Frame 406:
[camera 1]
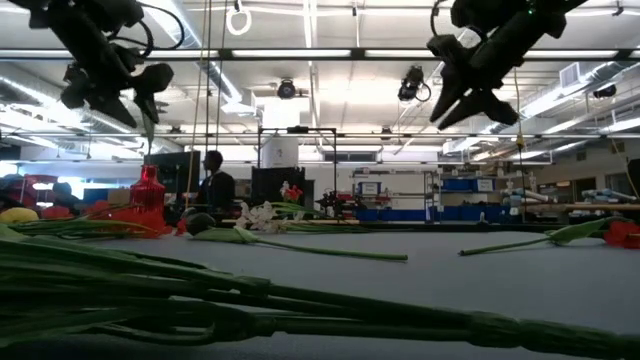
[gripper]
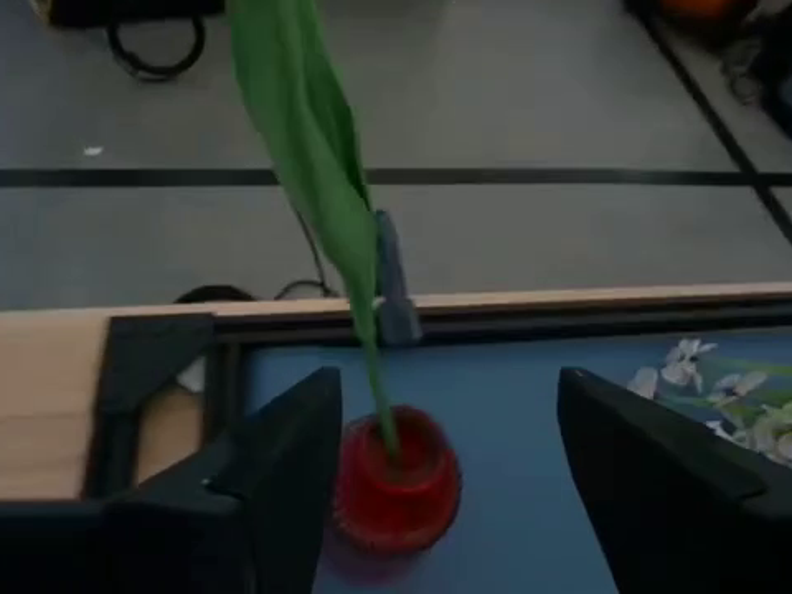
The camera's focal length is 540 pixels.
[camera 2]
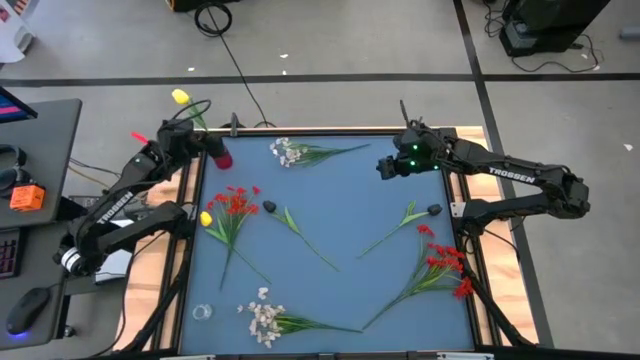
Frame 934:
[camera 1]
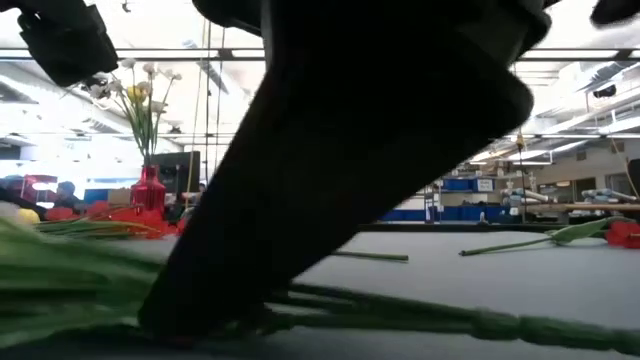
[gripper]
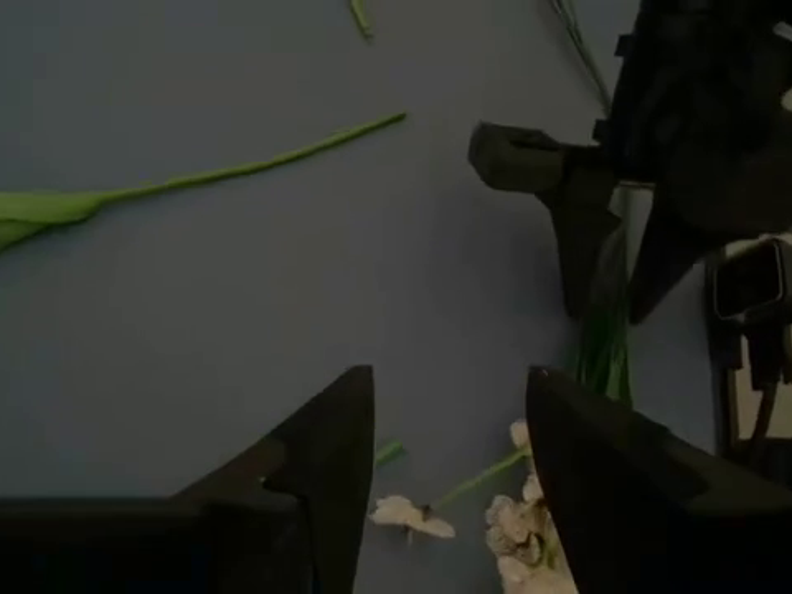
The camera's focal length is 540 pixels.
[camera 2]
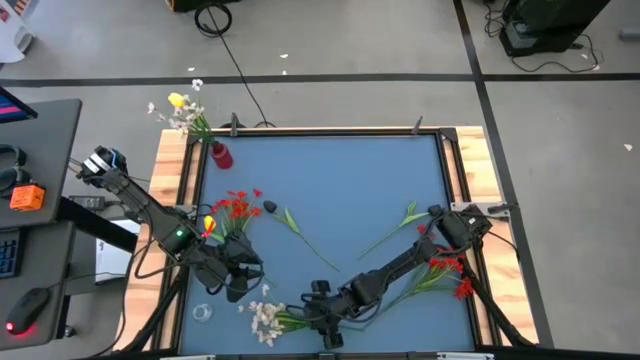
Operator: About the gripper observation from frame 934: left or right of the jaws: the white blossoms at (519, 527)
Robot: Right.
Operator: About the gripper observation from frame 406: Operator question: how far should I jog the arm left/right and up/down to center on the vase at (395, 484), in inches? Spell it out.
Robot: Left: one inch / down: three inches.
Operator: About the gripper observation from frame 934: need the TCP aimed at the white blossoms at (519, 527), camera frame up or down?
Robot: Down.
